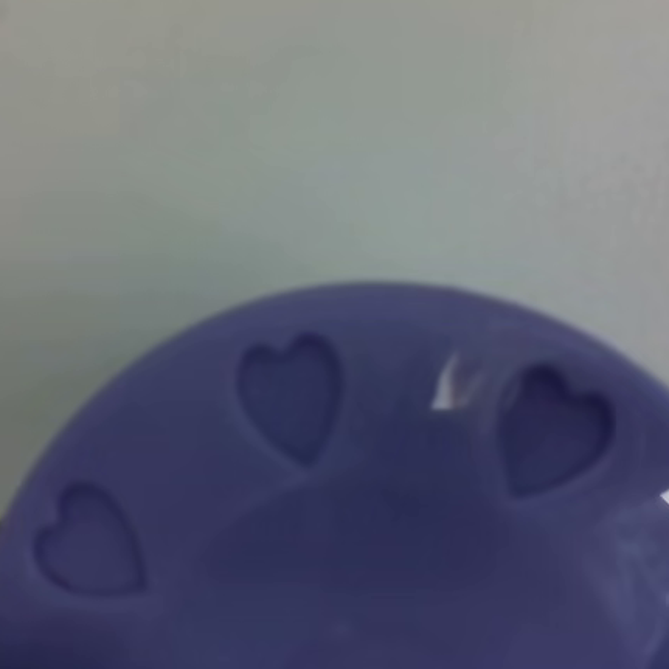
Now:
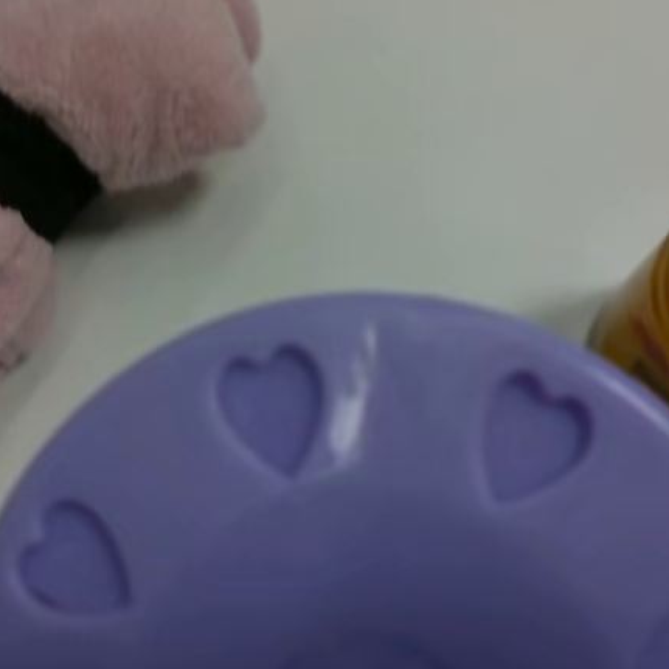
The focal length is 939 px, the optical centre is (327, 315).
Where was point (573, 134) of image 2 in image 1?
out of view
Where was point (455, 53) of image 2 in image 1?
out of view
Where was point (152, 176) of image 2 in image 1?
out of view
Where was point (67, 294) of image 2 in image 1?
out of view
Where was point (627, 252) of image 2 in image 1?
out of view
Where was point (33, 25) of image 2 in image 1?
out of view
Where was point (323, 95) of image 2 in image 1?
out of view
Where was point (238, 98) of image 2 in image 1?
out of view
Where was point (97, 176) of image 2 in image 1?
out of view
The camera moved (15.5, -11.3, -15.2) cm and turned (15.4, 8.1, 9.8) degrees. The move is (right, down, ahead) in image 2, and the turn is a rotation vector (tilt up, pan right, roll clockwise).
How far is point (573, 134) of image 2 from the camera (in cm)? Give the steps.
Match in image 1: out of view, so can't triangulate
Depth ≈ 35.3 cm
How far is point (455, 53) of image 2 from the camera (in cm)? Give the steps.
Match in image 1: out of view, so can't triangulate
Depth ≈ 36.5 cm
